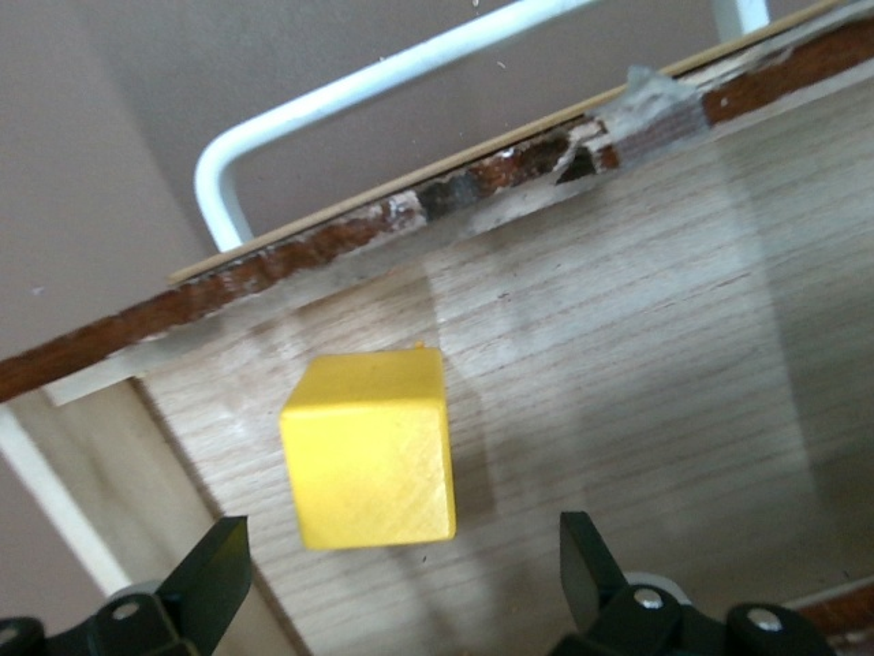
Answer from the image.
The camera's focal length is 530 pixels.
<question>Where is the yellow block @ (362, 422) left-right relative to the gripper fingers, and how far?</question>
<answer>1.2 centimeters to the left</answer>
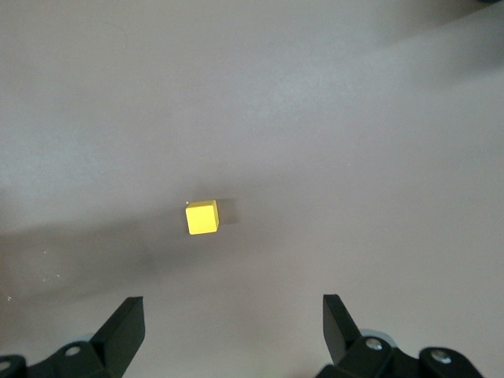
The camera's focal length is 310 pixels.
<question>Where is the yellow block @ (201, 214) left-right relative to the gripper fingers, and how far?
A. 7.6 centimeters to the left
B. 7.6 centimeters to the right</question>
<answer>A.</answer>
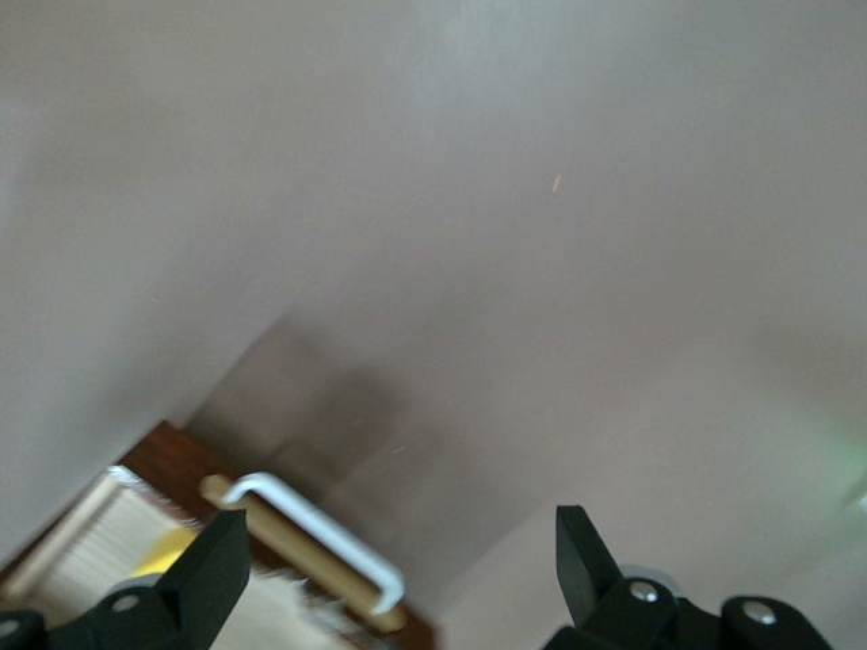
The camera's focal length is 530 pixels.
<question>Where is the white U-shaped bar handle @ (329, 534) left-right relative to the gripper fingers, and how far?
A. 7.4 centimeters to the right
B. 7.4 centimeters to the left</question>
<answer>B.</answer>
